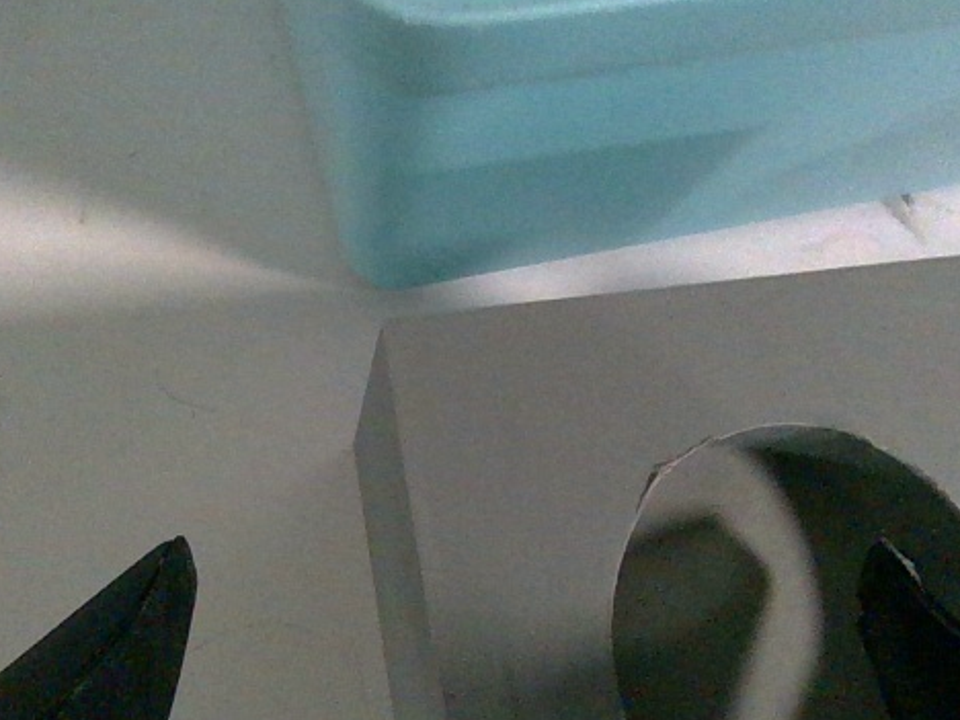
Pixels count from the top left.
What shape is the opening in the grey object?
It is round.
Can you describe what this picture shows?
A close view of a pale surface with a light blue plastic container at the top, a grey box-like object with a round hole in front of it, and two dark gripper tips at the bottom.
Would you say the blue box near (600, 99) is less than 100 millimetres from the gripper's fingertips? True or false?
true
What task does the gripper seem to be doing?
Possibly reaching toward the grey box
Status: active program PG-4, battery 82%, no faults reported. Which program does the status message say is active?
PG-4
